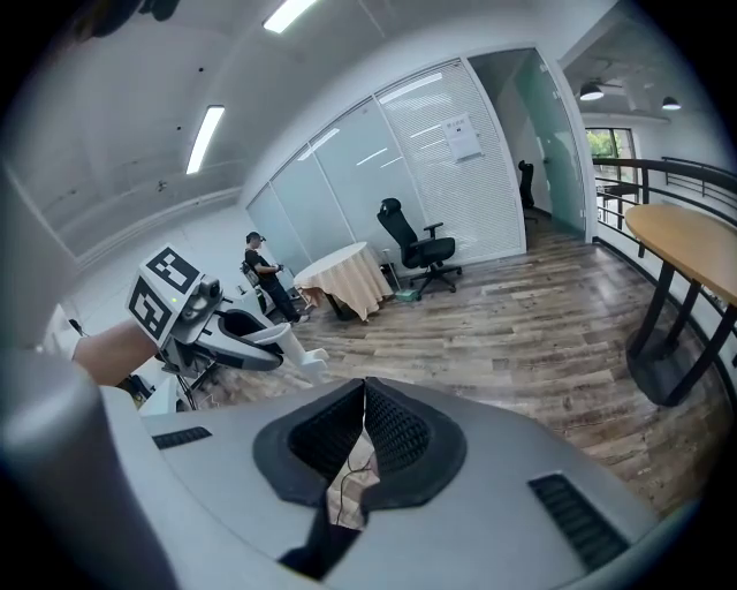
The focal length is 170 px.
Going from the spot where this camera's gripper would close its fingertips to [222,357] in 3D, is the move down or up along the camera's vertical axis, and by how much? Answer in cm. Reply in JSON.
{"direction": "down", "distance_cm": 2.1}

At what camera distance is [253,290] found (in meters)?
2.923

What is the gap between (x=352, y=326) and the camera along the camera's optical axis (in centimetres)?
197.5

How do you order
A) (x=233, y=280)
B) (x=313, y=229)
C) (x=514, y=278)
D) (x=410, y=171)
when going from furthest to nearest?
(x=233, y=280), (x=313, y=229), (x=410, y=171), (x=514, y=278)

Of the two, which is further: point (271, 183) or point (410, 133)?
point (271, 183)

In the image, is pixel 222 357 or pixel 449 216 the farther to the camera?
pixel 449 216

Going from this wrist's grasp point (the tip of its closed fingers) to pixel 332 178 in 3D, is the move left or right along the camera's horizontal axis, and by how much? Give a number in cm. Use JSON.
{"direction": "left", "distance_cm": 46.8}

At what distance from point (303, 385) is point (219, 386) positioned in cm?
169.9

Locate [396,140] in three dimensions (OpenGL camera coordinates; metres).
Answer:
(0.356, 1.760, -1.619)

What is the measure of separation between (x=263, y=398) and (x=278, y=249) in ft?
9.524

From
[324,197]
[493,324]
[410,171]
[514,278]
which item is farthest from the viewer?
[324,197]

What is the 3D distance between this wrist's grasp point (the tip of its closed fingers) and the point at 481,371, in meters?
1.160

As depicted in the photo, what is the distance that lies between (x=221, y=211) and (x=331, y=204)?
2632 mm

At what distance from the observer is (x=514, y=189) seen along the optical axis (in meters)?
1.387

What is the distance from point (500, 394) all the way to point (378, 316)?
4.538ft

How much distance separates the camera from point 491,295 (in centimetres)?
140.5

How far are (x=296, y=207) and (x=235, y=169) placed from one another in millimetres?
1982

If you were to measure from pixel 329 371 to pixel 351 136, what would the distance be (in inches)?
106.59

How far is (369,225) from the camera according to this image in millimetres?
2354

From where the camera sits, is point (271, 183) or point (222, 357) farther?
point (271, 183)

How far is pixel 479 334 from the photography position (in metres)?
1.135

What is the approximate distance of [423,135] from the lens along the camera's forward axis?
1.486 meters

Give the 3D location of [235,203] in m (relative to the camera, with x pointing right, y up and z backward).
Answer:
(-2.909, 1.975, -3.091)

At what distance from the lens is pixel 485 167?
4.635 feet

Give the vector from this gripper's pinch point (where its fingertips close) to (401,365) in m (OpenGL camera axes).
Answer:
(0.272, -0.503, -1.126)

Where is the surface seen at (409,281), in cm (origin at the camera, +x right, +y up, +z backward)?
(58.7, 13.7, -230.2)

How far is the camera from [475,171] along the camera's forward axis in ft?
4.859
